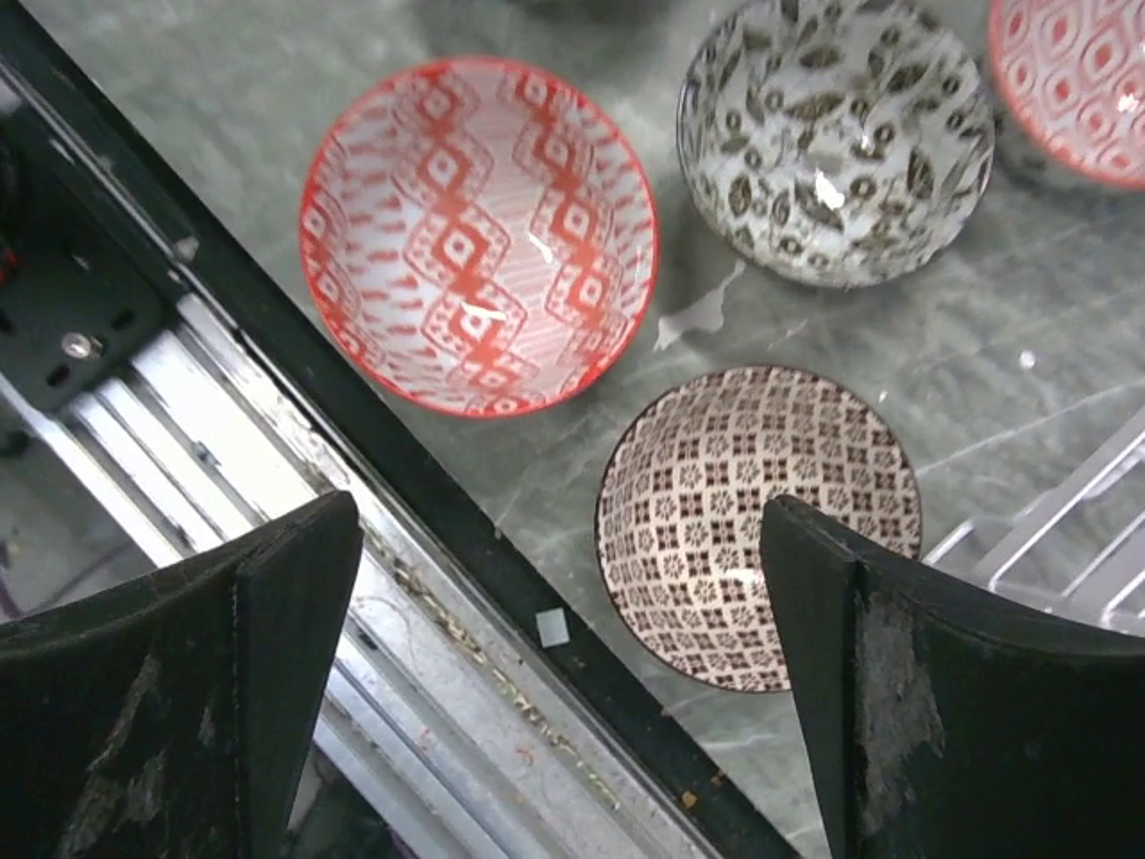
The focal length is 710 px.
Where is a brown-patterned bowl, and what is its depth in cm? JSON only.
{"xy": [734, 439], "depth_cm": 29.1}
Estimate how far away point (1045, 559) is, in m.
0.308
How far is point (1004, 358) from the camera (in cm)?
31.2
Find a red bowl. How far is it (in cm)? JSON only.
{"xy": [478, 233], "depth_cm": 27.9}
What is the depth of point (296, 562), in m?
0.116
